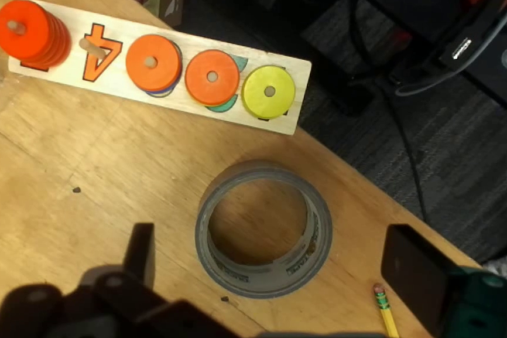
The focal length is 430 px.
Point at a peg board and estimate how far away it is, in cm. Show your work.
Position in the image: (124, 31)
Edges: (150, 103), (167, 29)
Size in pixels = √((167 - 150)² + (103 - 29)²) = 76 px
Real size ≈ 5.4 cm
Distance = focal length × real size / size in pixels = 430 × 5.4 / 76 = 30.6 cm
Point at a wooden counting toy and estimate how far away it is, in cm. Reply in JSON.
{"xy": [144, 63], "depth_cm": 28.3}
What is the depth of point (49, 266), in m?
0.35
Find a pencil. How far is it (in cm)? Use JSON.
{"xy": [387, 321], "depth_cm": 33.4}
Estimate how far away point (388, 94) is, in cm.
116.1
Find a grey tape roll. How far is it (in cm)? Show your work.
Position in the image: (264, 281)
Edges: (202, 198), (321, 265)
Size in pixels = √((321 - 202)² + (265 - 198)²) = 137 px
Real size ≈ 9.2 cm
Distance = focal length × real size / size in pixels = 430 × 9.2 / 137 = 28.9 cm
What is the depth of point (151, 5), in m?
1.10
